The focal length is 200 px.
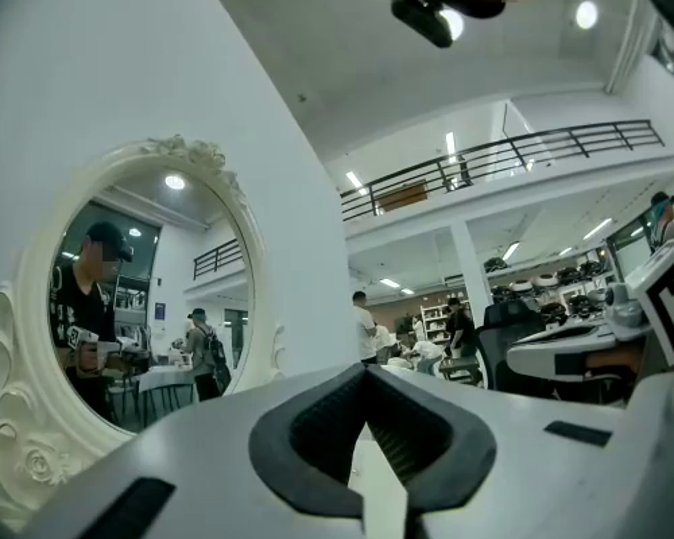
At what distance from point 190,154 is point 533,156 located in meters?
4.31

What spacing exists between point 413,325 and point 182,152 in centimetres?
596.4

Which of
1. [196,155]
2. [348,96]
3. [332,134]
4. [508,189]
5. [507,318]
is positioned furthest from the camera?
[332,134]

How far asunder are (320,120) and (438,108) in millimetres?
2502

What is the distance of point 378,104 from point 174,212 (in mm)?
4557

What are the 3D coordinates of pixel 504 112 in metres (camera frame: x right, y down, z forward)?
(3.425, -3.366, 2.785)

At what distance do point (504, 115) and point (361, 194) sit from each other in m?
3.67

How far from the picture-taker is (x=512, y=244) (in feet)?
10.58

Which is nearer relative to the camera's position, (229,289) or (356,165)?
(229,289)

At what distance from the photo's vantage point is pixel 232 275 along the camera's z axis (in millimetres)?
519

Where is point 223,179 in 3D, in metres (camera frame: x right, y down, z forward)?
(-0.299, -0.231, 0.476)

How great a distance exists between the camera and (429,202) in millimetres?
2668

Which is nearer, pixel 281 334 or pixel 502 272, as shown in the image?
pixel 281 334

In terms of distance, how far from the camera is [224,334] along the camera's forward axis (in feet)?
1.48

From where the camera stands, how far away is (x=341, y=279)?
3.531ft

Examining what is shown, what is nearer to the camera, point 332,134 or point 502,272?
point 502,272

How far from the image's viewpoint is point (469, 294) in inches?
87.63

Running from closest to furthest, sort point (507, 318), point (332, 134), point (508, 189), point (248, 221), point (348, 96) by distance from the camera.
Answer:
point (248, 221), point (507, 318), point (508, 189), point (348, 96), point (332, 134)

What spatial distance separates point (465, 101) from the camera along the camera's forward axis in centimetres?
288.2

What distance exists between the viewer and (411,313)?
5598mm

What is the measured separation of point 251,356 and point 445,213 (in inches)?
114.00

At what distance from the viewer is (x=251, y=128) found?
0.62 m

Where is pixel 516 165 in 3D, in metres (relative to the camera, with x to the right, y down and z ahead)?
(2.752, -1.661, 2.250)
